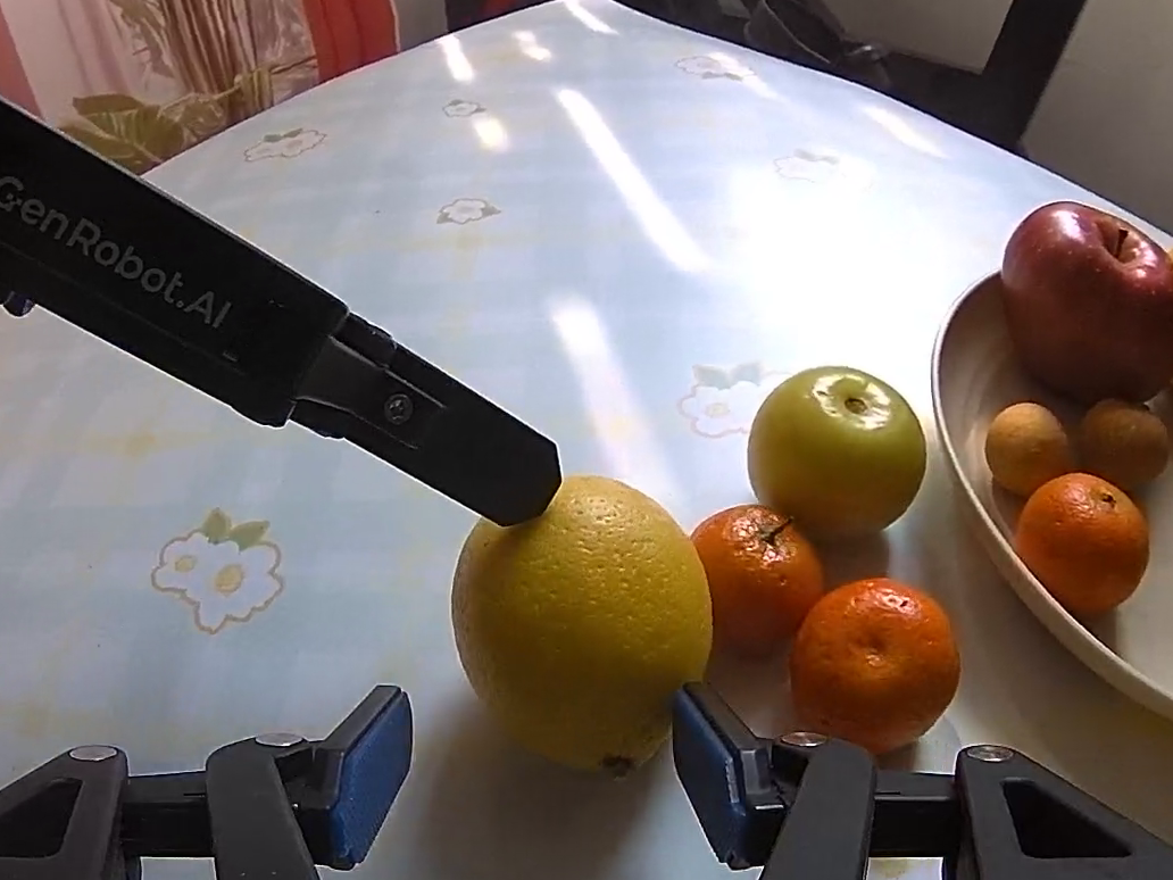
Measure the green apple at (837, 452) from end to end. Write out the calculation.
Physical span ≈ 4.3 cm
Edges: (837, 367), (837, 536)
Span in pixels = 536 − 367 = 169 px
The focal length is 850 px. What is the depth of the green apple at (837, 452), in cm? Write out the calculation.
Depth = focal length × physical span / span in pixels = 850 × 4.3 / 169 = 21.6 cm
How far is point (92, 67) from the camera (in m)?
0.617
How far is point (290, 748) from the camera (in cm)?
9.7
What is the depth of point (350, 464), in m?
0.261
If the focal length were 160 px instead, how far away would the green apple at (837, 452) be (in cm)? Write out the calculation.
Depth = focal length × physical span / span in pixels = 160 × 4.3 / 169 = 4.1 cm
